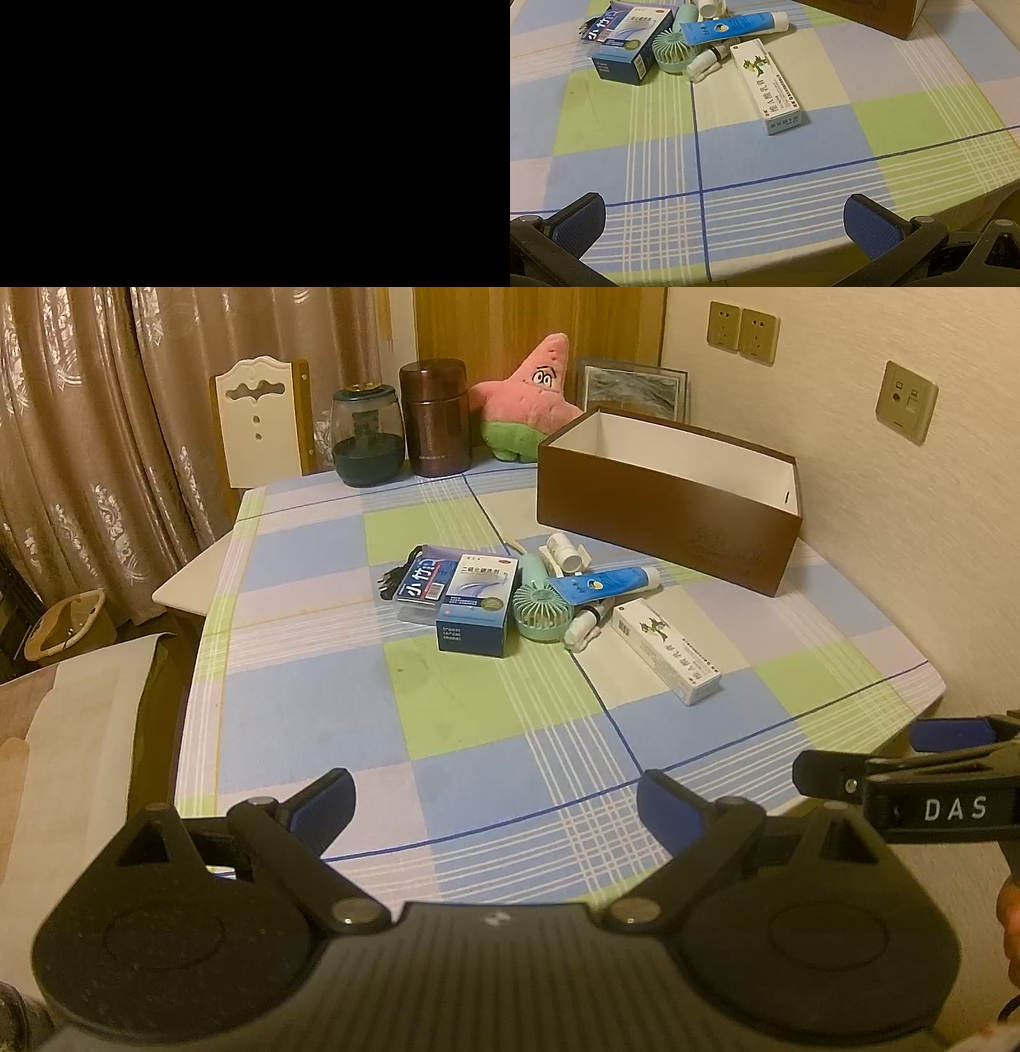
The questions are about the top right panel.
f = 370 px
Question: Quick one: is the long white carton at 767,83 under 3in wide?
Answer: Yes

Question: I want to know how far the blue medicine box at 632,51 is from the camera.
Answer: 17.5in

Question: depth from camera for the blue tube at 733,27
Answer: 18.1in

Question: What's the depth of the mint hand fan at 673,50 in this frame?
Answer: 17.5in

